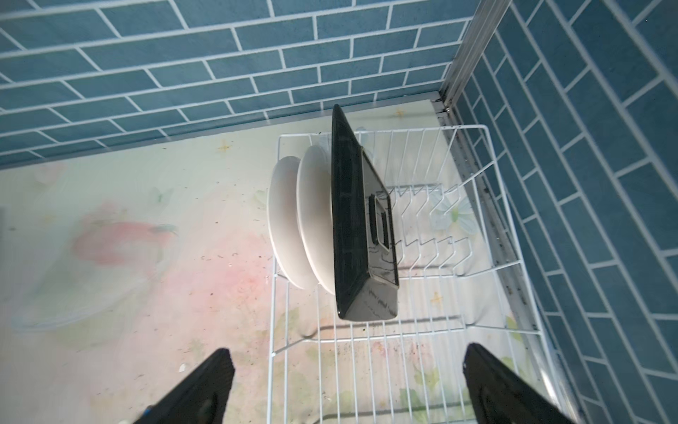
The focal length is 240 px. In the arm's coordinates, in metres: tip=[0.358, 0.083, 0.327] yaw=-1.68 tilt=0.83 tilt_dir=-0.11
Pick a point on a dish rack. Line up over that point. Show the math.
Dish rack: at (380, 371)
Going straight down, the gripper lands at: (340, 327)
Offset right in the picture ≈ 0.062 m
Offset up in the picture ≈ -0.060 m
Picture right, in the arm's axes = (cos(yaw), sin(yaw)) = (cos(-1.68), sin(-1.68)) = (-0.109, -0.994)
Picture up, in the arm's axes = (-sin(yaw), cos(yaw)) = (0.994, -0.109)
Move = offset right × picture right + offset up × picture up = 0.062 × (-0.109, -0.994) + (-0.060) × (0.994, -0.109) = (-0.066, -0.055) m
Target = tip + move = (0.358, 0.083) + (-0.066, -0.055) = (0.292, 0.028) m
Distance to move = √((-0.066)² + (-0.055)²) = 0.086 m
Lined up to begin with (within 0.02 m)? 0.086 ≥ 0.02, so no
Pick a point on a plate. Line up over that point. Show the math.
Plate: at (281, 209)
Going straight down, the gripper lands at: (340, 327)
Offset right in the picture ≈ -0.071 m
Offset up in the picture ≈ 0.127 m
Picture right, in the arm's axes = (cos(yaw), sin(yaw)) = (cos(-1.68), sin(-1.68)) = (-0.109, -0.994)
Picture up, in the arm's axes = (-sin(yaw), cos(yaw)) = (0.994, -0.109)
Move = offset right × picture right + offset up × picture up = -0.071 × (-0.109, -0.994) + 0.127 × (0.994, -0.109) = (0.134, 0.057) m
Target = tip + move = (0.358, 0.083) + (0.134, 0.057) = (0.492, 0.140) m
Distance to move = √(0.134² + 0.057²) = 0.146 m
Lined up to begin with (within 0.02 m)? 0.146 ≥ 0.02, so no
